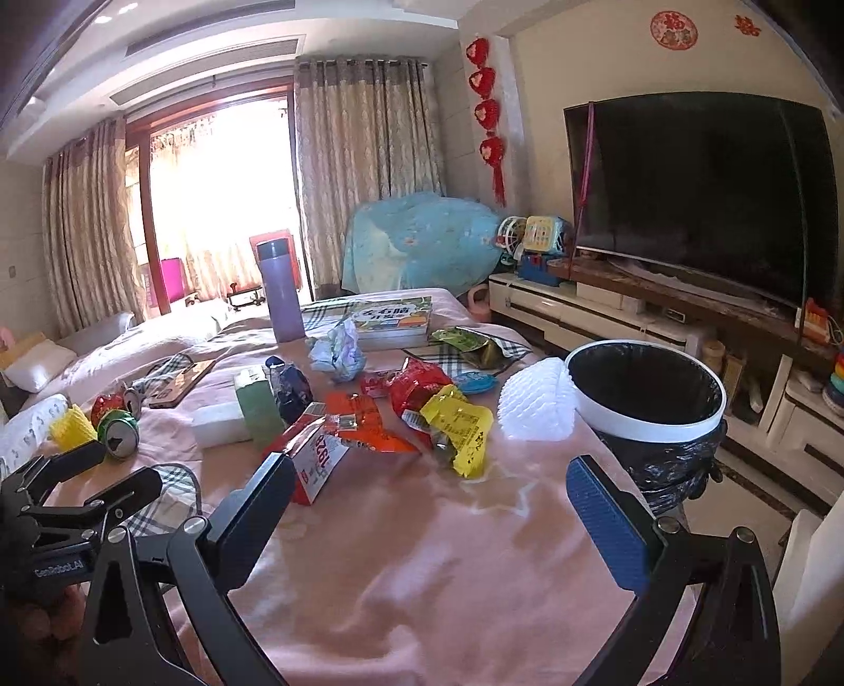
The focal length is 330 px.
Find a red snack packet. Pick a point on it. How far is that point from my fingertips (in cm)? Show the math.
Where the fingertips would meet: pixel (431, 451), depth ≈ 12.9 cm
Red snack packet: pixel (420, 379), depth ≈ 29.0 cm
Forward = object depth − fingertip depth = 29.0 − 12.9 = 16.1 cm
Right of the fingertips ≈ -0.8 cm
Down from the fingertips ≈ -2.1 cm
Distance = √(forward² + right² + down²) = √(16.1² + (-0.8)² + (-2.1)²) = 16.3 cm
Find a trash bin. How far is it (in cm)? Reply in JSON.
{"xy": [654, 403], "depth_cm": 37.1}
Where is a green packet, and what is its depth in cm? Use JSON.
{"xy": [476, 349], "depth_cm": 41.9}
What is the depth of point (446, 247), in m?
1.757
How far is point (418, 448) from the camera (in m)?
0.287
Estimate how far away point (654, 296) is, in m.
0.912
